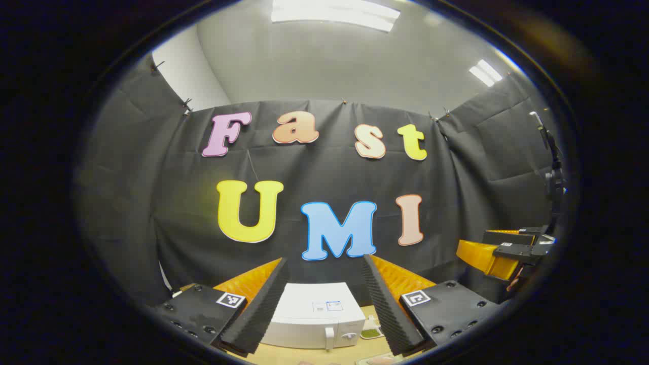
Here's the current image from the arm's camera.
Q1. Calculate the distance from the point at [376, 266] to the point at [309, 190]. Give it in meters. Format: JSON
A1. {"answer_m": 0.668}

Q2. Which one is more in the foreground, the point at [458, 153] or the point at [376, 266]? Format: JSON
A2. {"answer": "point at [376, 266]"}

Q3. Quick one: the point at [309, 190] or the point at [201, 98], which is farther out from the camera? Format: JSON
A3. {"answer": "point at [201, 98]"}

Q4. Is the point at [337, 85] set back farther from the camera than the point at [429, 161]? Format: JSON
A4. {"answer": true}

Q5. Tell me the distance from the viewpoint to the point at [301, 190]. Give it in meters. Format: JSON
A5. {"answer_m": 0.777}

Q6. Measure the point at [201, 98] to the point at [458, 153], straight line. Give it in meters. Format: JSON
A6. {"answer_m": 2.875}

